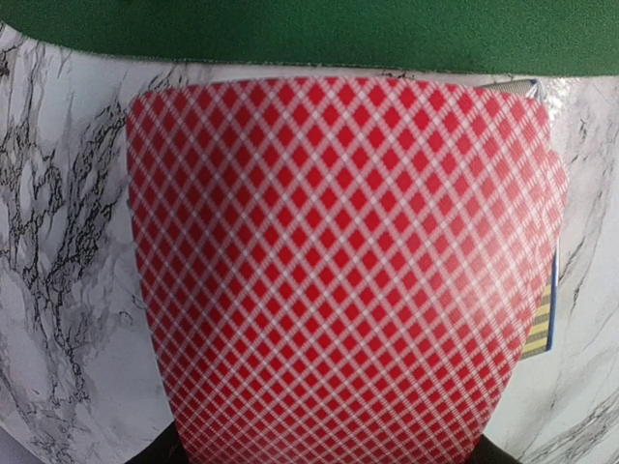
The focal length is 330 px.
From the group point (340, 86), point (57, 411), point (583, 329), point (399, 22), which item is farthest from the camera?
point (57, 411)

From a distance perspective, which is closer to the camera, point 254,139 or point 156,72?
point 254,139

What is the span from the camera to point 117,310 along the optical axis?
101mm

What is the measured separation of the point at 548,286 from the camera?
2.33 inches

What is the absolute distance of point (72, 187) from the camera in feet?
0.29

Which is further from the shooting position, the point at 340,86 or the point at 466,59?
the point at 466,59

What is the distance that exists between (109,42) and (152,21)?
0.02m

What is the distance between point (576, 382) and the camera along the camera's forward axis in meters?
0.09

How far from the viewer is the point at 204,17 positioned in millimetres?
66

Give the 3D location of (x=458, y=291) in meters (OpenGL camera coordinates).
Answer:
(0.022, -0.008, -0.045)

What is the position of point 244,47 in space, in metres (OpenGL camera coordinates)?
(-0.017, 0.046, -0.068)

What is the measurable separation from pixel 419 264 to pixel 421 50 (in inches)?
2.01

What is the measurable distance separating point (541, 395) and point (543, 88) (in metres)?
0.11

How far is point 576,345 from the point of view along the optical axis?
0.09m

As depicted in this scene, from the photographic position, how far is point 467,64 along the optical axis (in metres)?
0.06

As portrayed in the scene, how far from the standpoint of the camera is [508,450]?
10.6cm

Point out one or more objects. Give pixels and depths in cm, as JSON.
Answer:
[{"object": "green mat", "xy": [309, 25], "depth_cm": 6.5}, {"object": "red-backed card", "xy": [339, 271], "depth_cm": 4.6}]
